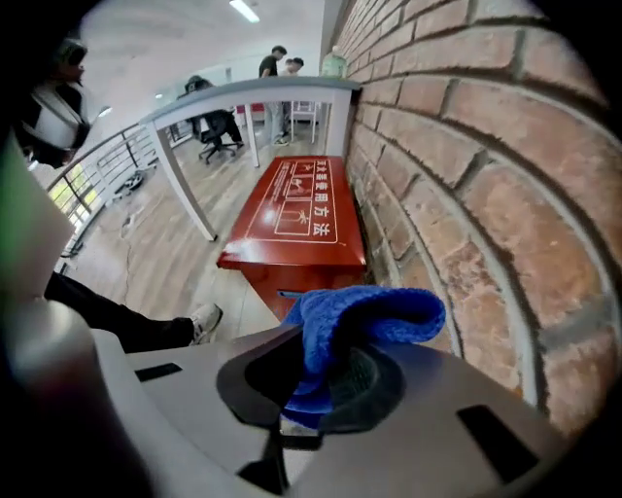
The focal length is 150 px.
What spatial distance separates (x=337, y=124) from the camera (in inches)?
14.88

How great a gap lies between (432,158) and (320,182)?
0.203 m

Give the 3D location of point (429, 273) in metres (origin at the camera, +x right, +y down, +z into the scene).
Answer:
(0.116, 0.023, 0.123)

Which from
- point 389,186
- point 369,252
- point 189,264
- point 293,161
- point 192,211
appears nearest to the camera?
point 389,186

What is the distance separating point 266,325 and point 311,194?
1.946 feet

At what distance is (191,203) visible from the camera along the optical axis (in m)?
0.610

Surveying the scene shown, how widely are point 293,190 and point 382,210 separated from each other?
0.542 feet

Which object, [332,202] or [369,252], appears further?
[369,252]

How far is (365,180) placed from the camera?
0.306 metres

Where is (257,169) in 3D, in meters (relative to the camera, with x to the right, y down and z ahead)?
(-0.638, -0.930, 1.507)

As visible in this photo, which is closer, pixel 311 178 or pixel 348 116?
pixel 311 178

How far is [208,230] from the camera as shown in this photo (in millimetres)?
796

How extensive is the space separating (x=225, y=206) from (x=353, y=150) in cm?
110.3

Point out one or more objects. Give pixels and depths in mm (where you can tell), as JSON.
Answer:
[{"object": "white table", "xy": [244, 96]}, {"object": "blue cloth", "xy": [369, 316]}, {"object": "brick wall", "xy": [466, 175]}, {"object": "red fire extinguisher box", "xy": [291, 208], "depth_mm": 228}]

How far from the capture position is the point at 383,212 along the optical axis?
22.7 centimetres

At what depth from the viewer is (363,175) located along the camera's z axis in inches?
12.54

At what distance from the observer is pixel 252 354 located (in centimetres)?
5.9

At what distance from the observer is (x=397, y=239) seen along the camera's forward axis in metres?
0.186
